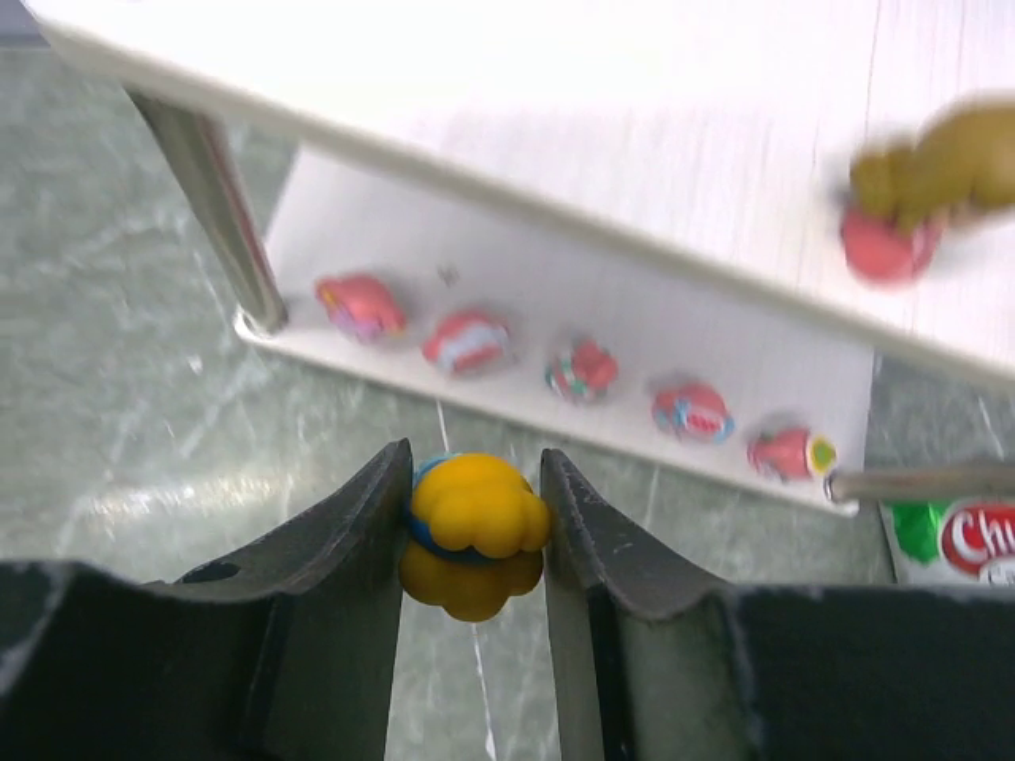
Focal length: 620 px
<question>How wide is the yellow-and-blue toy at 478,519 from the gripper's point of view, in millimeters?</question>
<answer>That'd be about 28 millimeters.</answer>
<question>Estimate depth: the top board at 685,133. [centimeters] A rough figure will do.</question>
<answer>Somewhere near 19 centimeters.</answer>
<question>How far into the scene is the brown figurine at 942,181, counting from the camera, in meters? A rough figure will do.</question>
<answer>Estimated at 0.16 meters.</answer>
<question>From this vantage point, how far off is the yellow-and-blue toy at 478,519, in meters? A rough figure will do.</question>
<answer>Close to 0.12 meters.</answer>
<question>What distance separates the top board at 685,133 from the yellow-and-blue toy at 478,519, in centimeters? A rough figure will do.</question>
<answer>It's about 14 centimeters.</answer>
